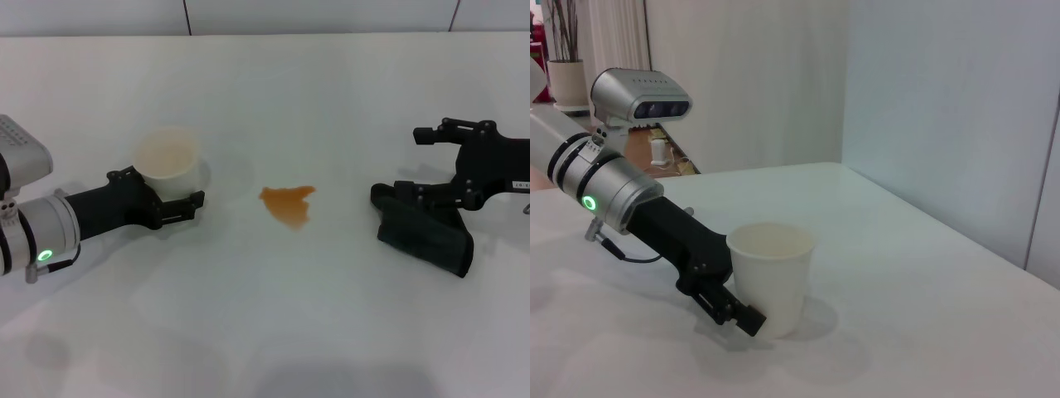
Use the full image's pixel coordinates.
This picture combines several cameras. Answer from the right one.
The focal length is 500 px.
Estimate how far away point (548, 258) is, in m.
0.51
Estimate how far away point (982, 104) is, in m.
0.56
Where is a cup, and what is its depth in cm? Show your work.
Pixel: (771, 276)
Opposite edges: (767, 222), (787, 334)
Size in the image = √((787 − 767)² + (334 − 222)²) = 114 px
Real size ≈ 9.2 cm
Distance from the camera = focal length × real size / size in the image = 500 × 9.2 / 114 = 40.4 cm
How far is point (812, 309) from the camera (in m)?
0.45
